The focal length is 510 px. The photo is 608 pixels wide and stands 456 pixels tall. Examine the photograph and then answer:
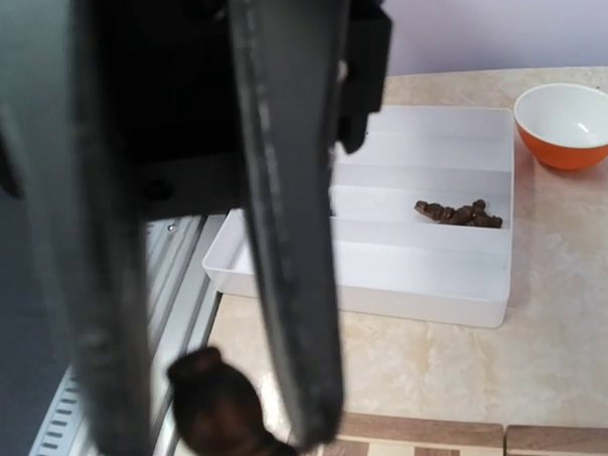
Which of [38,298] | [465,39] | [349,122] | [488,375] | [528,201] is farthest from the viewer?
[465,39]

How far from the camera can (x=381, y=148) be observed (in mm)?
583

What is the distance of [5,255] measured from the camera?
0.59 meters

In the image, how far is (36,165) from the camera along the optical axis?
0.07 metres

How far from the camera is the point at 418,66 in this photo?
72.8 cm

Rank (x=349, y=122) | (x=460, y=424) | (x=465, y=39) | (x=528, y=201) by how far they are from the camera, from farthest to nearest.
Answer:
1. (x=465, y=39)
2. (x=528, y=201)
3. (x=460, y=424)
4. (x=349, y=122)

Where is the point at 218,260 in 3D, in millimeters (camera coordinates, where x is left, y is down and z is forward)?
(80, 30, 480)

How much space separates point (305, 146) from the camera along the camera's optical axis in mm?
72

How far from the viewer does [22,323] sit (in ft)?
1.63

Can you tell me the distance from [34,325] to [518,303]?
467mm

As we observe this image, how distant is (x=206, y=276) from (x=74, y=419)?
181 mm

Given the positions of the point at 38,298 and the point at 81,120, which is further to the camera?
the point at 38,298

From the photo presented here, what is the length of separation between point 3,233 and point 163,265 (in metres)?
0.27

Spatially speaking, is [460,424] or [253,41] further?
[460,424]

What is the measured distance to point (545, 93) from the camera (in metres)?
0.52

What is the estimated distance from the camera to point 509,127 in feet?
1.73

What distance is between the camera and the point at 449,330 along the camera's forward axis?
402 millimetres

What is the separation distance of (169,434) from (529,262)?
338 mm

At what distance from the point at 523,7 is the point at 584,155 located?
11.81 inches

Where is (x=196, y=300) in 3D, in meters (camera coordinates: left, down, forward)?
(0.101, 0.069, 0.478)

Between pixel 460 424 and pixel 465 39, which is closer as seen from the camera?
pixel 460 424

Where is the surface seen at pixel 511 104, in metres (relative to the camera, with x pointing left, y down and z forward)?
(-0.259, -0.154, 0.604)

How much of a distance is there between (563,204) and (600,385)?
194mm
